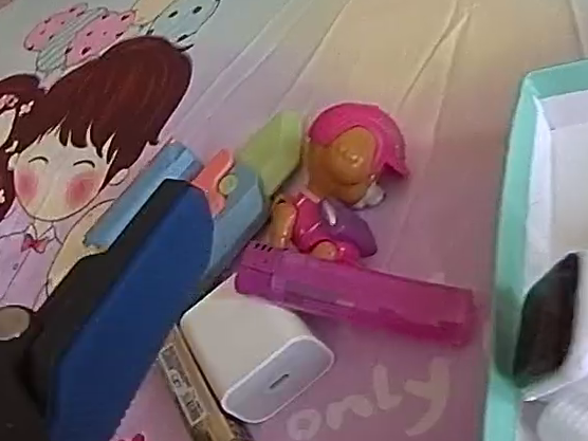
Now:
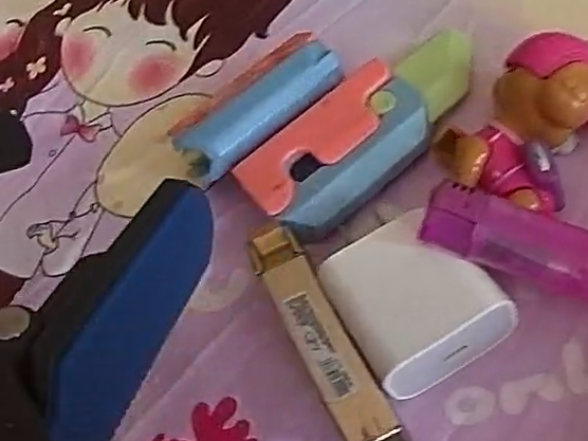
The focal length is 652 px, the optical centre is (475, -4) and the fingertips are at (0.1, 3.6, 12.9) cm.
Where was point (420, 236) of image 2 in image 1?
[238, 290]
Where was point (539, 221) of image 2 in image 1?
[329, 267]
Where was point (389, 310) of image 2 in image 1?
[223, 351]
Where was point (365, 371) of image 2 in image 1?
[213, 402]
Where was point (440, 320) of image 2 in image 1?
[256, 356]
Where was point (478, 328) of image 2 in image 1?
[289, 360]
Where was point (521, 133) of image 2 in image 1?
[320, 195]
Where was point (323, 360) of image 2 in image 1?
[183, 394]
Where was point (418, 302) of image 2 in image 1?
[242, 343]
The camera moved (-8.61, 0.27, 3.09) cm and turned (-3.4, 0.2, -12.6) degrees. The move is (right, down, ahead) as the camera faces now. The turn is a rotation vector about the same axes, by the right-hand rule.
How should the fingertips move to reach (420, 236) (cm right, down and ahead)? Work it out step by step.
Match in image 1: (238, 290)
Lens distortion: too large to triangulate
Depth by eye ≈ 17.2 cm
Right of the camera ≈ -1.5 cm
Down from the camera ≈ 6.7 cm
From the fingertips = (right, down, depth) − fingertips = (-1.5, 6.7, 17.2) − (0.1, 3.6, 12.9) = (-1.6, 3.1, 4.3) cm
Would closing now pinch that exact spot? no
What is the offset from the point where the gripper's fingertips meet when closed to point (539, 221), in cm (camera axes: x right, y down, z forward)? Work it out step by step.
Match in image 1: (329, 267)
Lens distortion: too large to triangulate
Depth by eye ≈ 17.5 cm
Right of the camera ≈ 1.8 cm
Down from the camera ≈ 6.3 cm
From the fingertips = (right, down, depth) − fingertips = (1.8, 6.3, 17.5) − (0.1, 3.6, 12.9) = (1.7, 2.7, 4.6) cm
Would closing now pinch that exact spot? no
